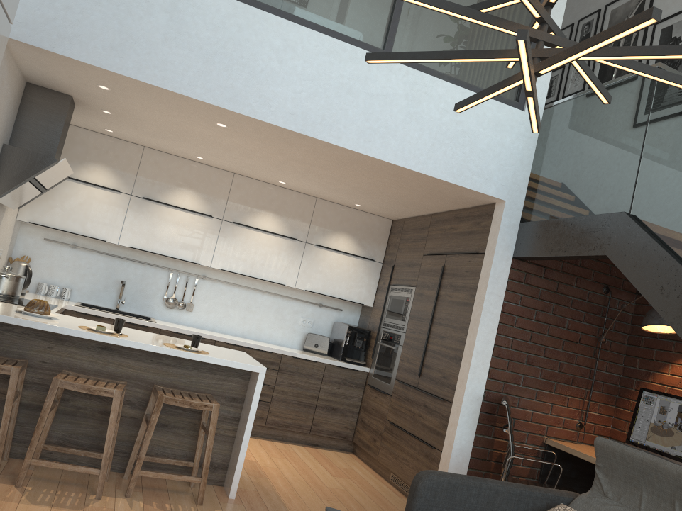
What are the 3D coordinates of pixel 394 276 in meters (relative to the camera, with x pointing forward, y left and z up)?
(6.23, -0.53, -0.21)

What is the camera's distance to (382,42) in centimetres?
443

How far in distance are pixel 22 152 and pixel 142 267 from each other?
77.6 inches

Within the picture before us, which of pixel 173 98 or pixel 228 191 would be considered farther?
pixel 228 191

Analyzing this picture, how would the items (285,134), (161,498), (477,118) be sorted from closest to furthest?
(161,498)
(285,134)
(477,118)

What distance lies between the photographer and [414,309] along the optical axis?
565cm

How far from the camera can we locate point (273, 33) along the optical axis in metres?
4.13

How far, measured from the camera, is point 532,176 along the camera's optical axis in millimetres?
4790

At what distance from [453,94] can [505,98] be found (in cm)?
45

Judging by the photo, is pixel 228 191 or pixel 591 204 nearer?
pixel 591 204

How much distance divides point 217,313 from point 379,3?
3406 mm

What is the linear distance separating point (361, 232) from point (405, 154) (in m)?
2.18

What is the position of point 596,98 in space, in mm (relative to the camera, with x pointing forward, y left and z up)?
(4309, -1749, 1074)

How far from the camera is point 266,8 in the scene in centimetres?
414

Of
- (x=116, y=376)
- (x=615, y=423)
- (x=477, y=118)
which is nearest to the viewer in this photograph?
(x=116, y=376)

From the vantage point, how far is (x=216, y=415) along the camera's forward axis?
12.4 ft

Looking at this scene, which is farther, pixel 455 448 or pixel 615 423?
pixel 615 423

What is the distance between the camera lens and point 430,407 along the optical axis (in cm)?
494

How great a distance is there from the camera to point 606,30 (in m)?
1.44

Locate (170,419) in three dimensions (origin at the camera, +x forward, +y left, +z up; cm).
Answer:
(409, 111, -107)

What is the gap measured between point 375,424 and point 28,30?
4162 mm

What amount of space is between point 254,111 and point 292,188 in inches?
84.0

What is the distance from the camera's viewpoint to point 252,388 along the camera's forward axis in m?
4.14
